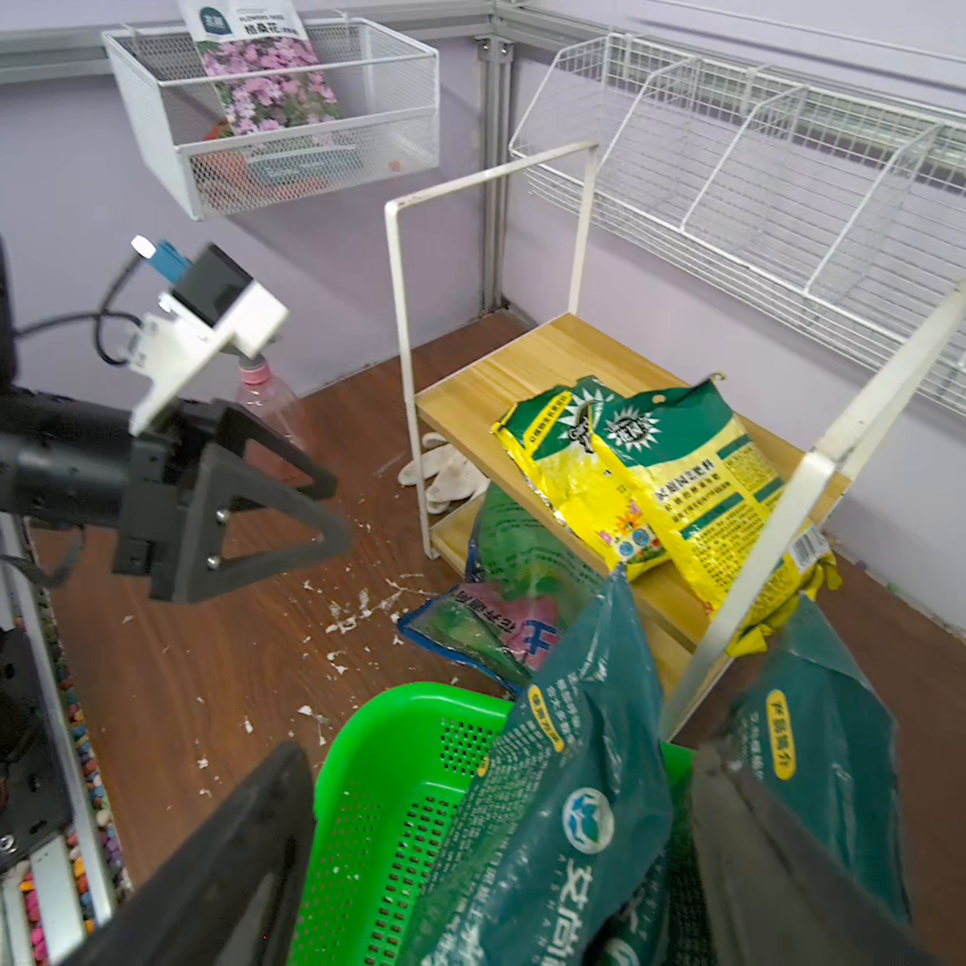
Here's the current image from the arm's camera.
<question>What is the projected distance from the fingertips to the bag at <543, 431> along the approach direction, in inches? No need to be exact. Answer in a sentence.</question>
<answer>Only counting the approach direction, the bag at <543, 431> is forward of the fingertip plane by 11 in.</answer>
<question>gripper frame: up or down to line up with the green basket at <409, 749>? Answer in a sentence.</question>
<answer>In the gripper's own frame, pointing straight at the green basket at <409, 749> requires the gripper to move down.</answer>
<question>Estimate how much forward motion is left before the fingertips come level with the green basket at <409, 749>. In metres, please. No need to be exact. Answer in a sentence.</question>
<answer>The gripper's remaining advance to be level with the green basket at <409, 749> is 0.22 m.</answer>
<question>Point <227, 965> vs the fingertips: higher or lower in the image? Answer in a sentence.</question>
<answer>Point <227, 965> is lower in the image.</answer>
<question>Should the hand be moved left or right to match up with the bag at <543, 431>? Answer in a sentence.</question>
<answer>To grasp the bag at <543, 431>, the jaws have to slide right.</answer>
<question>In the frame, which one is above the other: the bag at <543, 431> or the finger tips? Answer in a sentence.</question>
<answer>In the frame, the bag at <543, 431> is above the finger tips.</answer>
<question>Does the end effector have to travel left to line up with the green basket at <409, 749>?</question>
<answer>Yes</answer>
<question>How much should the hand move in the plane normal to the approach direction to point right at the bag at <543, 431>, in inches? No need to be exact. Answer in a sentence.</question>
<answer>Aligning the claw with the bag at <543, 431> in the end effector's frame takes 1 in to the right and 2 in down.</answer>
